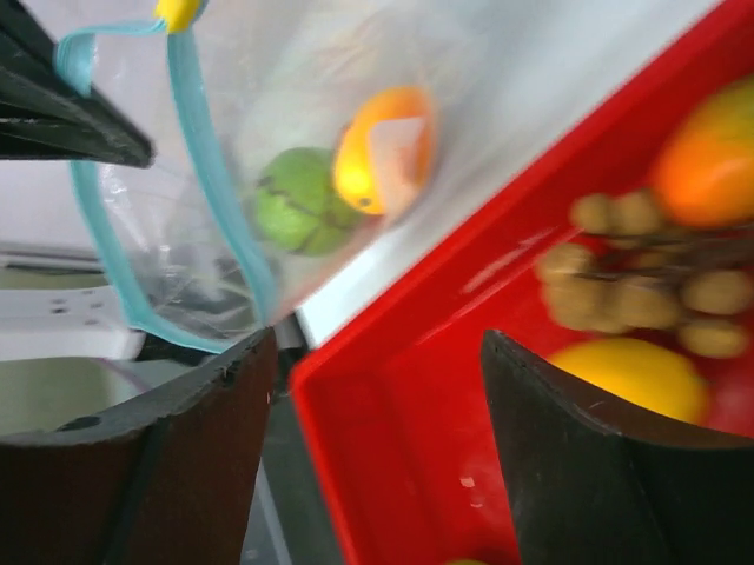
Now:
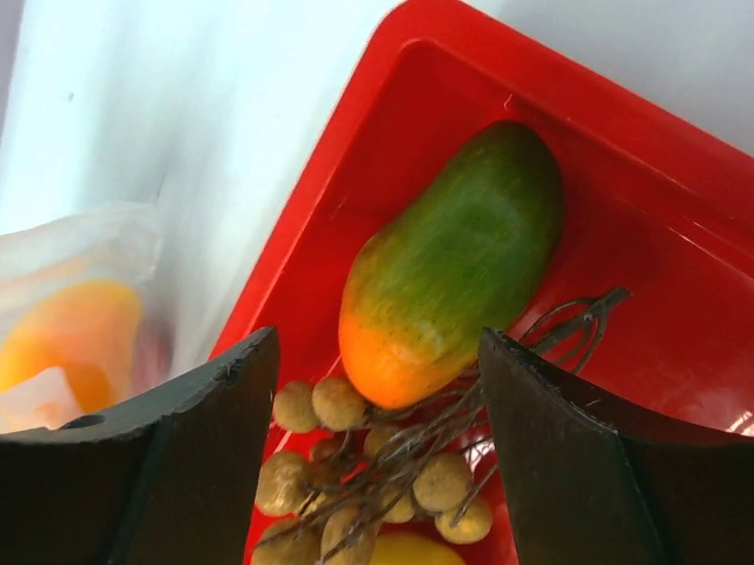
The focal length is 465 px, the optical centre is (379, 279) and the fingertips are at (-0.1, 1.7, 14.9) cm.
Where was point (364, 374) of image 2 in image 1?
[693, 184]
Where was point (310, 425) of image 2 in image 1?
[605, 227]
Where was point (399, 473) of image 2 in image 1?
[691, 267]
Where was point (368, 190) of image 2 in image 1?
out of view
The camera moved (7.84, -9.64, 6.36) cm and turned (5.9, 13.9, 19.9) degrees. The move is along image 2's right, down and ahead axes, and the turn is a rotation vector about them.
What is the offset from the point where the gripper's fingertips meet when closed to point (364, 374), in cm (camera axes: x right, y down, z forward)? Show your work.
Match in image 1: (693, 184)
Lens distortion: small
Corrected for the turn = (693, 184) rotated by (-5.9, -13.9, -19.9) degrees = (511, 170)
Shift in y = 170 − 374 = -204 px
Pixels from centre = 170 − 279 = -109 px
Depth = (focal length × move down − pixels from centre × move ahead) ÷ shift = (465 × (-9.64) − (-109) × 6.36) ÷ (-204) = (-4482.6 − (-693.24)) ÷ (-204) = -3789.36 ÷ (-204) = 18.6 cm
Right of the camera = (x − centre x) × depth ÷ focal length = (364 − 379) × 18.6 ÷ 465 = -0.6 cm
Down from the camera = (y − centre y) × depth ÷ focal length = (374 − 279) × 18.6 ÷ 465 = 3.8 cm
Offset = (right, down, depth) − fingertips = (-0.6, 3.8, 18.6) − (-0.1, 1.7, 14.9) = (-0.5, 2.1, 3.7) cm
Between the fingers? no
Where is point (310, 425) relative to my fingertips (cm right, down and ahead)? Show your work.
Match in image 1: (605, 227)
Lens distortion: small
Corrected for the turn = (605, 227) rotated by (-5.9, -13.9, -19.9) degrees = (458, 228)
Shift in y = 228 − 425 = -197 px
Pixels from centre = 228 − 279 = -51 px
Depth = (focal length × move down − pixels from centre × move ahead) ÷ shift = (465 × (-9.64) − (-51) × 6.36) ÷ (-197) = (-4482.6 − (-324.36)) ÷ (-197) = -4158.24 ÷ (-197) = 21.1 cm
Right of the camera = (x − centre x) × depth ÷ focal length = (310 − 379) × 21.1 ÷ 465 = -3.1 cm
Down from the camera = (y − centre y) × depth ÷ focal length = (425 − 279) × 21.1 ÷ 465 = 6.6 cm
Offset = (right, down, depth) − fingertips = (-3.1, 6.6, 21.1) − (-0.1, 1.7, 14.9) = (-3.0, 4.9, 6.2) cm
Between the fingers? no
